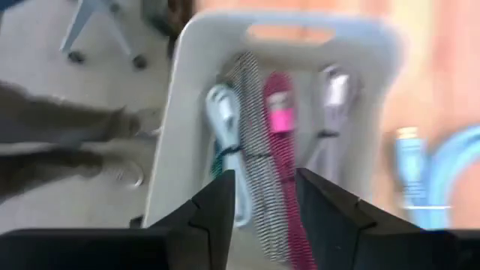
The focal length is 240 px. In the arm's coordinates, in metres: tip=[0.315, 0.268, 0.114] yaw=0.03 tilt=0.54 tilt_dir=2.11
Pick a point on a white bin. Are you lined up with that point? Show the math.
White bin: pixel (362, 49)
Where the gripper would land: (285, 172)
Error right in the image ≈ 0.053 m
Error up in the image ≈ 0.079 m
Image right, in the arm's axes = (cos(yaw), sin(yaw)) = (cos(0.03), sin(0.03)) = (1.000, 0.030)
Image up, in the arm's axes = (-sin(yaw), cos(yaw)) = (-0.030, 1.000)
Move = error right × image right + error up × image up = 0.053 × (1.000, 0.030) + 0.079 × (-0.030, 1.000) = (0.051, 0.081) m
Goal = tip + move = (0.315, 0.268) + (0.051, 0.081) = (0.366, 0.349) m
Length of the move = √(0.051² + 0.081²) = 0.096 m
Lined up (within 0.02 m)? 0.096 ≥ 0.02, so no
